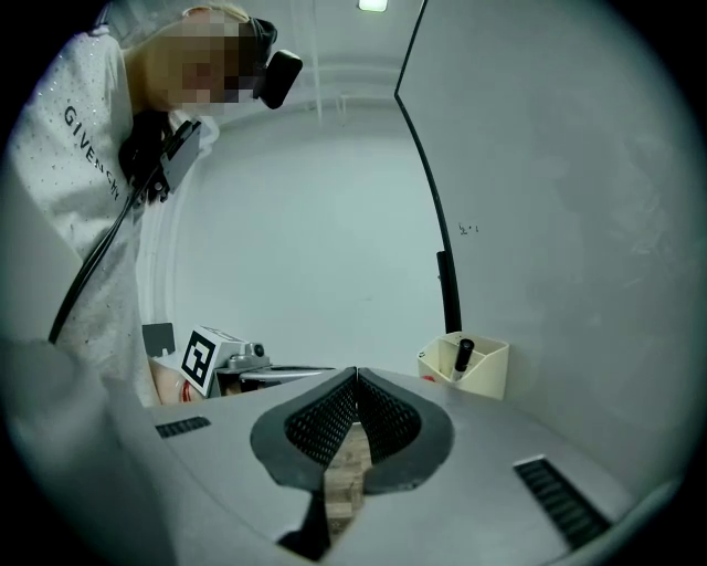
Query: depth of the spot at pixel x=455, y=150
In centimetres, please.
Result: about 25.0 centimetres
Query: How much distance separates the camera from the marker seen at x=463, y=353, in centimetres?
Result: about 15.9 centimetres
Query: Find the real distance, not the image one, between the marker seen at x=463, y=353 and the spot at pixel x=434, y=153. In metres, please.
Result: about 0.419 metres
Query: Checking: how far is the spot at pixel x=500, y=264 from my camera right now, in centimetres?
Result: about 20.7 centimetres
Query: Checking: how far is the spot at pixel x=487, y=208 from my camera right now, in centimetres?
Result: about 21.5 centimetres
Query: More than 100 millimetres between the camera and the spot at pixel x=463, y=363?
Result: yes
